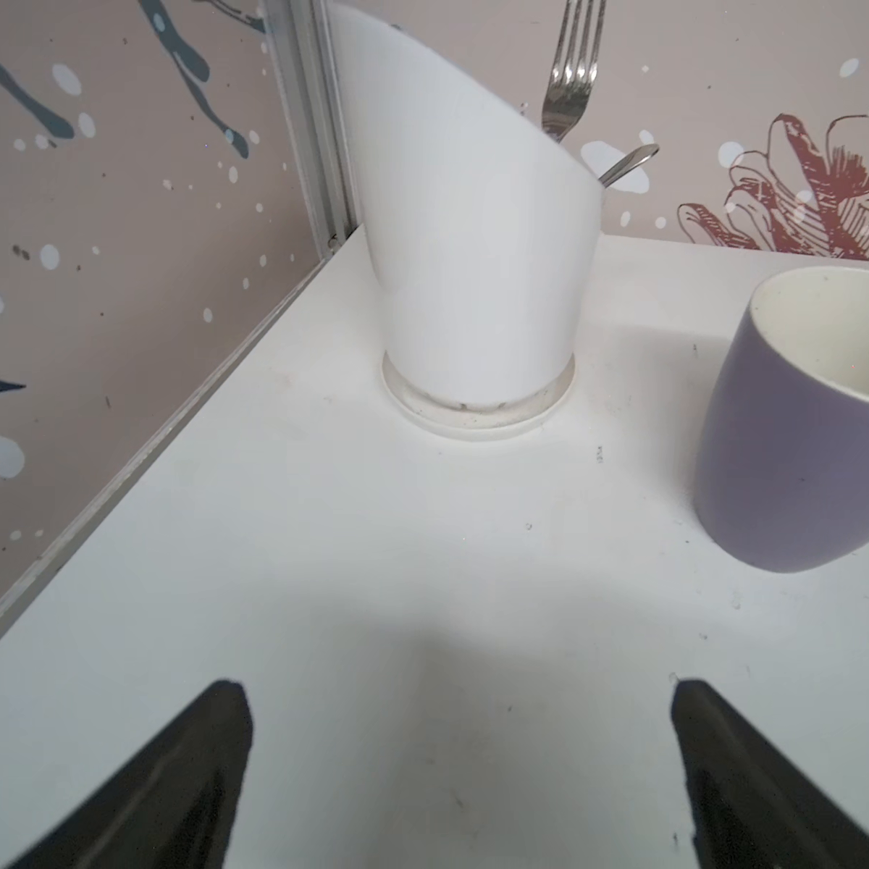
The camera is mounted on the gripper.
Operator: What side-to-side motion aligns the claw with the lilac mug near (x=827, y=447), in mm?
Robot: right by 116 millimeters
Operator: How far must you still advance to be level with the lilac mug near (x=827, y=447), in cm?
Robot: approximately 7.3 centimeters
